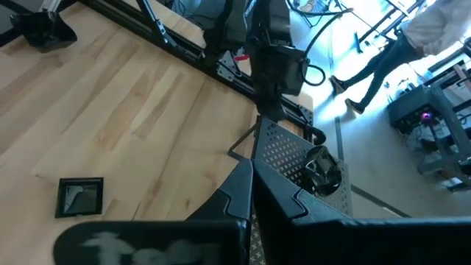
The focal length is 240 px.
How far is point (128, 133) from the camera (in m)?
0.487
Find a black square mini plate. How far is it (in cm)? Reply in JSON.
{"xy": [81, 191], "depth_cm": 38.8}
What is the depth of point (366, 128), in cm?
291.9
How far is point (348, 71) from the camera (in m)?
3.469
